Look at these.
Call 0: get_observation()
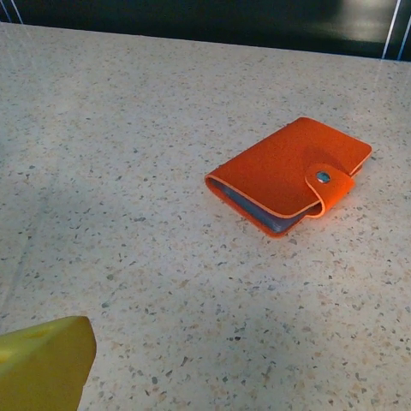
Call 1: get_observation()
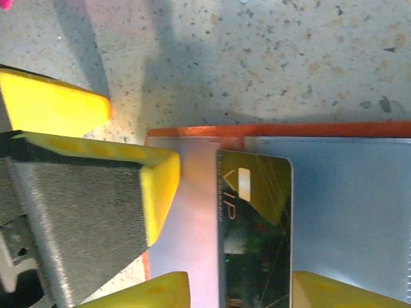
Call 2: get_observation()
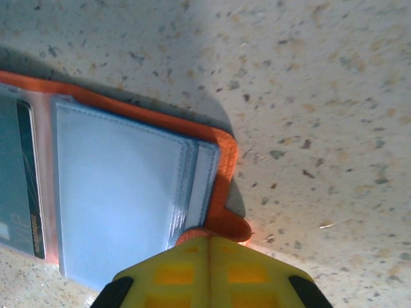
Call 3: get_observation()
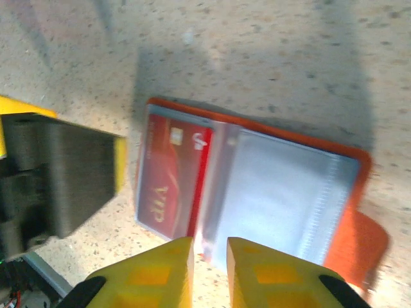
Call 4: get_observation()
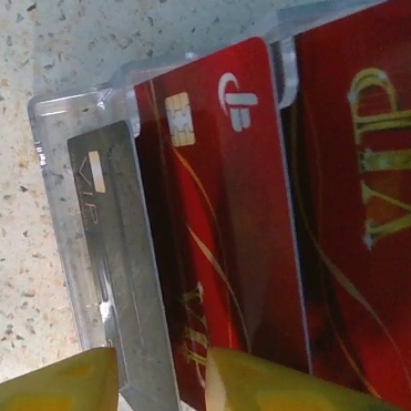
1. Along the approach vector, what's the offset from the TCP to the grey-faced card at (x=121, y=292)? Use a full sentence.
Along the tool axis, the grey-faced card at (x=121, y=292) sits beyond the tool tip by 2.5 centimetres.
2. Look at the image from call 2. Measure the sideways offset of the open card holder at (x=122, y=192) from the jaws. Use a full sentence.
For the fingers to line up with the open card holder at (x=122, y=192), the hand should shift 3.5 centimetres left.
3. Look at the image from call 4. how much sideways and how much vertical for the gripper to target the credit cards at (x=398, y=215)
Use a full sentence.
Lining the jaws up with the credit cards at (x=398, y=215) requires a translation of 3.7 centimetres right and 4.1 centimetres up.
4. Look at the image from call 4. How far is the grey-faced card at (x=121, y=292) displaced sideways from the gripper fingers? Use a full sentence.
Seen from the wrist camera, the grey-faced card at (x=121, y=292) is offset from the fingertips by 1.1 centimetres left.
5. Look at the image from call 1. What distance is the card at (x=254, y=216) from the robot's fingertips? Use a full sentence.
The straight-line distance between the gripper tips and the card at (x=254, y=216) is 3.1 centimetres.
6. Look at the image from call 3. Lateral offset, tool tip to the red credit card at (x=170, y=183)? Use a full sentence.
Seen from the wrist camera, the red credit card at (x=170, y=183) is offset from the fingertips by 2.7 centimetres left.
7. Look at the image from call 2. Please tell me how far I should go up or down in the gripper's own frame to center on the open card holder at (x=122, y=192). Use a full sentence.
The vertical component of the open card holder at (x=122, y=192)'s offset from the gripper axis, in the wrist image, is 1.4 centimetres up.
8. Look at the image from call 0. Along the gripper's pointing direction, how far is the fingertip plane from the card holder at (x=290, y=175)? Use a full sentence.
Counting only the direction the gripper points, the card holder at (x=290, y=175) is ahead of the jaw tips by 14.4 centimetres.
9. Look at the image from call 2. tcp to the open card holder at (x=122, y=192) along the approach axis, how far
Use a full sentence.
The forward offset of the open card holder at (x=122, y=192) from the gripper's fingertips along the tool axis is 1.6 centimetres.
